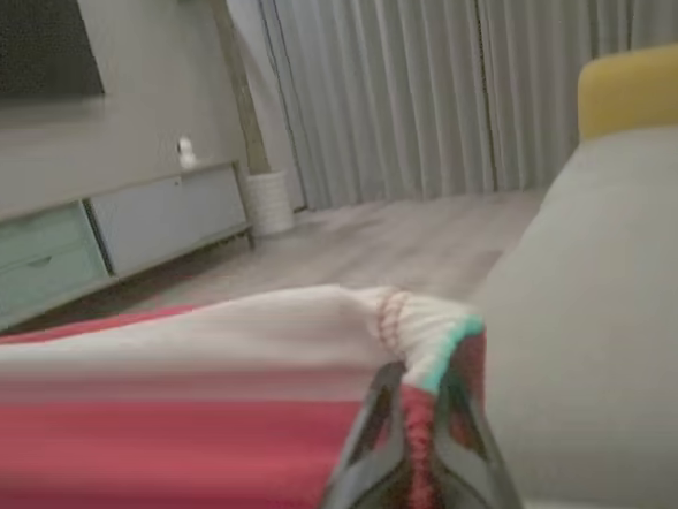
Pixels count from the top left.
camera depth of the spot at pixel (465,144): 3.68 metres
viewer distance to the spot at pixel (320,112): 4.10 metres
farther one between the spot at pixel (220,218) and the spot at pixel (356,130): the spot at pixel (356,130)
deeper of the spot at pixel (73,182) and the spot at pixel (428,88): the spot at pixel (428,88)
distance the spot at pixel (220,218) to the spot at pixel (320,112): 1.41 metres
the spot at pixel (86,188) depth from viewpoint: 2.83 metres
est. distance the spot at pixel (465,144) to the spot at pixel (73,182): 2.22 metres
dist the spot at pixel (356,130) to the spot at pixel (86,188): 1.82 metres
